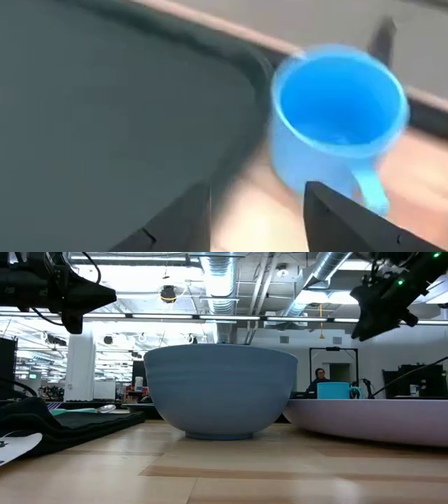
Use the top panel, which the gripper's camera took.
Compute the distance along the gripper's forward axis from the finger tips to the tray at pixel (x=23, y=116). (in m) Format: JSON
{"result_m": 0.25}
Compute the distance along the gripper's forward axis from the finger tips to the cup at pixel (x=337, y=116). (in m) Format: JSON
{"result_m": 0.21}
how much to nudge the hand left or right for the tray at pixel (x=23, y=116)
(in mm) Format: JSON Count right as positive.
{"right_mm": -202}
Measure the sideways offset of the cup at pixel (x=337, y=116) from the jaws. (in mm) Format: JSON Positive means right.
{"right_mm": 85}
